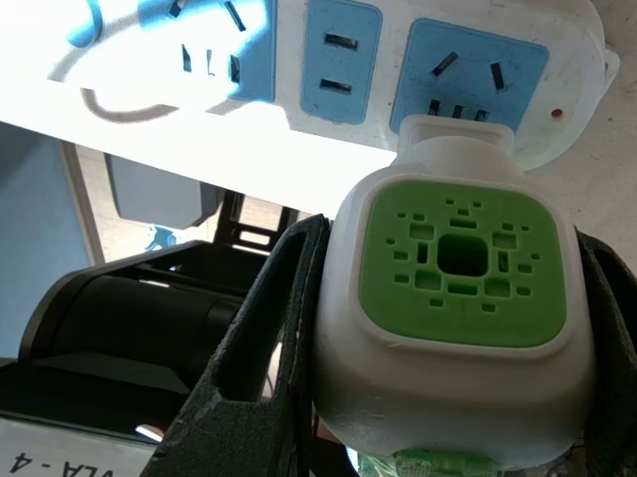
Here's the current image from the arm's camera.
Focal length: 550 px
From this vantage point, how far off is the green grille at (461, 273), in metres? 0.110 m
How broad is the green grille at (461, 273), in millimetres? 38 mm
